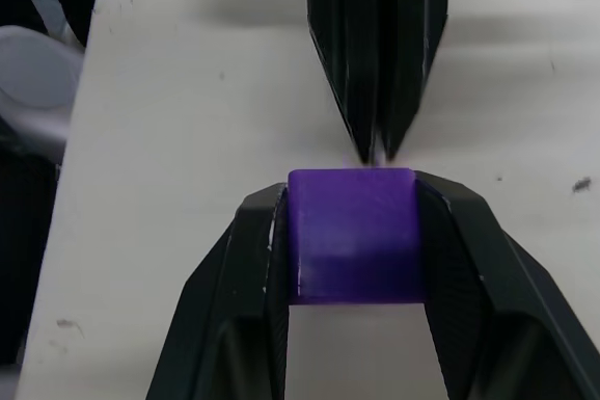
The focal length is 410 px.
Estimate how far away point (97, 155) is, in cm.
13.1
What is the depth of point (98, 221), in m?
0.122
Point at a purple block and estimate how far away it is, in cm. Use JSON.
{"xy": [354, 231], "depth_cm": 8.2}
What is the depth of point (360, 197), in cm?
8.5
